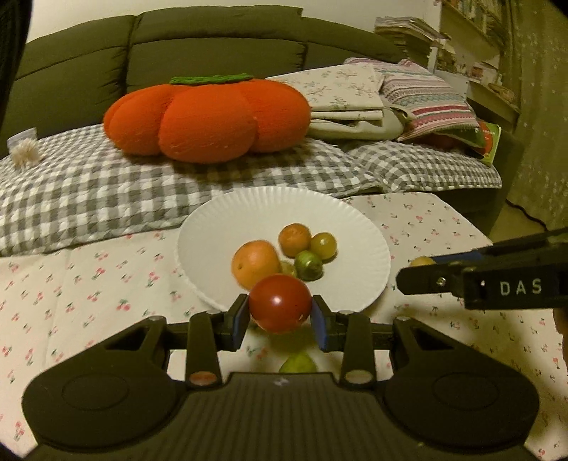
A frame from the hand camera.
depth reading for the surface at column 440, row 140: 61.5cm
depth reading for the surface at column 273, row 49: 69.5cm
depth reading for the surface at column 235, row 112: 31.0cm
